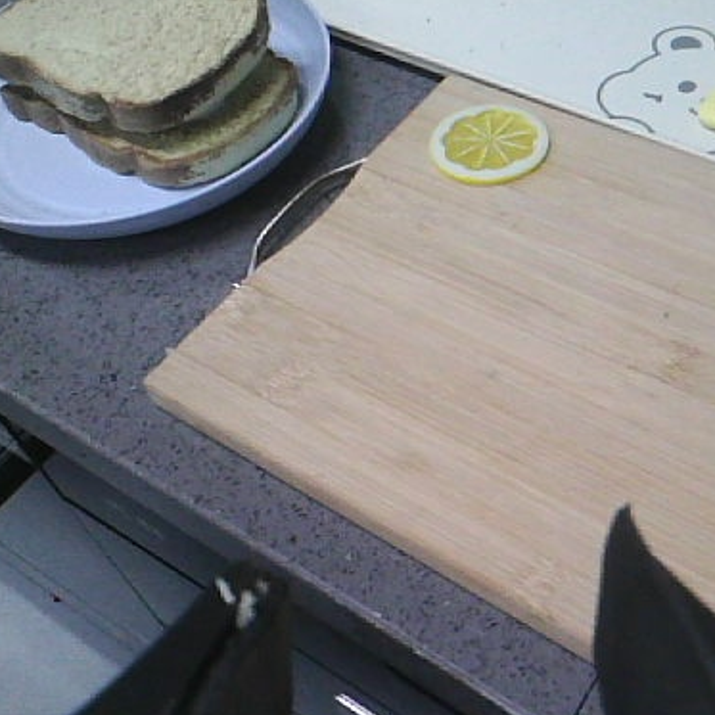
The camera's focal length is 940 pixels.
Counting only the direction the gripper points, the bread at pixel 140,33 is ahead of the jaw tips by 40.9 centimetres.
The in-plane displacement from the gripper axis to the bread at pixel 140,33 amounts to 14.6 centimetres left and 5.9 centimetres up.
